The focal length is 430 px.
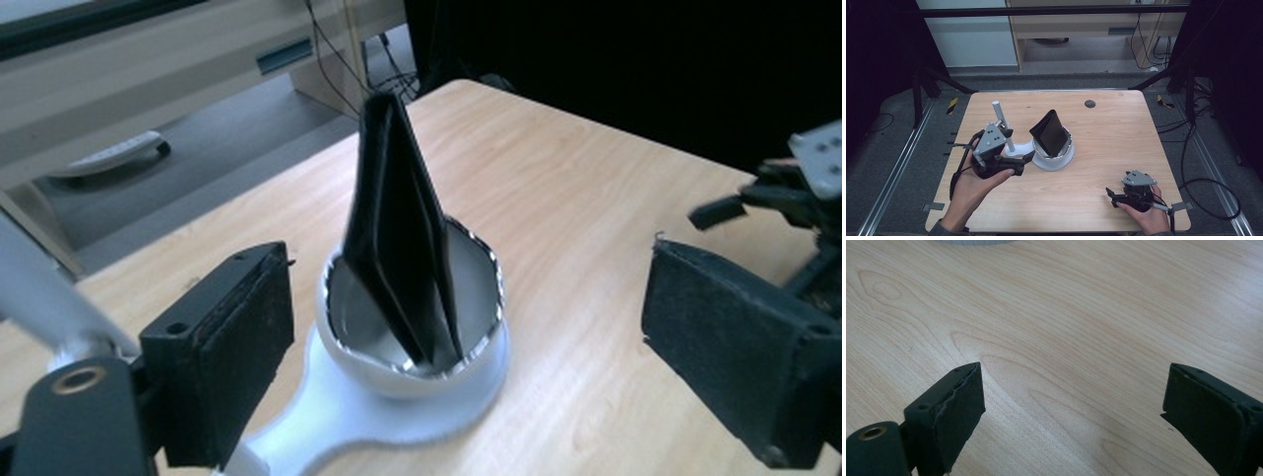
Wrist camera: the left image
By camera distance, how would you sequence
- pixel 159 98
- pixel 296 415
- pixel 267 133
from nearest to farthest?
pixel 296 415, pixel 159 98, pixel 267 133

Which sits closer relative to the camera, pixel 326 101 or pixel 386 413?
pixel 386 413

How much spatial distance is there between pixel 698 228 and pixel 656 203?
3.00 inches

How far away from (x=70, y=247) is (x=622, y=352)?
1.625 m

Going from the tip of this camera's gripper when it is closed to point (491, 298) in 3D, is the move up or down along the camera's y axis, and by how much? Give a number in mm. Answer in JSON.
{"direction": "down", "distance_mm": 36}

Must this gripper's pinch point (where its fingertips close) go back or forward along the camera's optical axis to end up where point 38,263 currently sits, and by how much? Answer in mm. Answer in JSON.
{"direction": "forward", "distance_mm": 32}

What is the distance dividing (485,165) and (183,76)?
1095 mm

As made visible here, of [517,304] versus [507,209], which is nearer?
[517,304]

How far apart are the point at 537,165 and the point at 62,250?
54.77 inches

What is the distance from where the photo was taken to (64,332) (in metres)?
0.156

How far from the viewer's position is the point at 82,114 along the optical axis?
3.612 ft

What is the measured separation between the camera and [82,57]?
3.443ft

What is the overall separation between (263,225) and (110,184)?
4.826 feet

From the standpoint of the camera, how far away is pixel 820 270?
29.1cm

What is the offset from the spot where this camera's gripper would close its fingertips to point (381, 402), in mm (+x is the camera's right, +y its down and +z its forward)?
(-39, 114, 207)

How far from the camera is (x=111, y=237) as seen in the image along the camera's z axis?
4.501 feet

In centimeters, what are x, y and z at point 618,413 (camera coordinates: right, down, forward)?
(14.3, 12.8, 31.1)

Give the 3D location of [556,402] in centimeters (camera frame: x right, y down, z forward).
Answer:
(10.1, 12.2, 32.2)

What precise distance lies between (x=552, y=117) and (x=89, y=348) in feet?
1.915

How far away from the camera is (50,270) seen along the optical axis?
0.150 metres

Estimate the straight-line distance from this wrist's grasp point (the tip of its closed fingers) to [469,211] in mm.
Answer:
372

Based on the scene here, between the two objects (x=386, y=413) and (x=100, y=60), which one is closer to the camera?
(x=386, y=413)

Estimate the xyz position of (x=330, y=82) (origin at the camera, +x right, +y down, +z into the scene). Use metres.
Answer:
(-0.353, -0.607, 1.670)

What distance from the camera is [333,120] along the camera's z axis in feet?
5.783

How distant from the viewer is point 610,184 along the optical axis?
493 millimetres

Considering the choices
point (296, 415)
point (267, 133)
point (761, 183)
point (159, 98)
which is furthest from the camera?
point (267, 133)

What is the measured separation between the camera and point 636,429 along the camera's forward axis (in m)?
0.302
